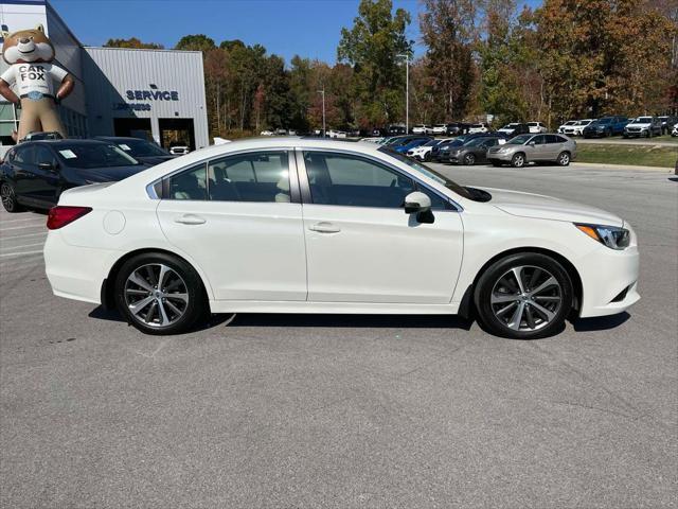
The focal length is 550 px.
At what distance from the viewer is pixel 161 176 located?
450 centimetres

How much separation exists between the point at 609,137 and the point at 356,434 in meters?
52.0

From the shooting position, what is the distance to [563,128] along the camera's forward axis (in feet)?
168

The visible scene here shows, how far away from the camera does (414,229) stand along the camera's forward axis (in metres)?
4.22

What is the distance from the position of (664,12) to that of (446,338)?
86.3 meters

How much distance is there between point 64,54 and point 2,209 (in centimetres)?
2170

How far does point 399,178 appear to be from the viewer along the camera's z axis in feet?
14.4

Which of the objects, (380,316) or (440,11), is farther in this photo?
(440,11)

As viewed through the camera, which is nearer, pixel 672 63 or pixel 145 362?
pixel 145 362

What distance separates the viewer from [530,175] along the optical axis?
74.0ft

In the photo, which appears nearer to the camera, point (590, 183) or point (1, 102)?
point (590, 183)

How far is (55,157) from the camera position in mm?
10055

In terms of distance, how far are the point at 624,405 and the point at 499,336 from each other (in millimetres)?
1211

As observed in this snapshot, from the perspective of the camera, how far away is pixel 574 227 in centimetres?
431

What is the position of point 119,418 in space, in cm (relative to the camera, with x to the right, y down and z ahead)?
(-131, 98, 329)

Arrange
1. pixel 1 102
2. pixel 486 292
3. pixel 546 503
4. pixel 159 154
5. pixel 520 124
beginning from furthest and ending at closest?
1. pixel 520 124
2. pixel 1 102
3. pixel 159 154
4. pixel 486 292
5. pixel 546 503

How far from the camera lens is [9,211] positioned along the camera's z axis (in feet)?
39.4

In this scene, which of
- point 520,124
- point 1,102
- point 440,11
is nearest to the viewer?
point 1,102

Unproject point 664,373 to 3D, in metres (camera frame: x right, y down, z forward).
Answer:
(2.26, 0.83, 3.83)

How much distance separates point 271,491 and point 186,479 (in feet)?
1.43

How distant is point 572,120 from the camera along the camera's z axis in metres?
54.8

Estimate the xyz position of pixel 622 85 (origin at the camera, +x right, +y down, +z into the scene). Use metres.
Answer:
(25.26, -15.06, 49.19)

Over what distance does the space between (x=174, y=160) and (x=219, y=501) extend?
288 cm
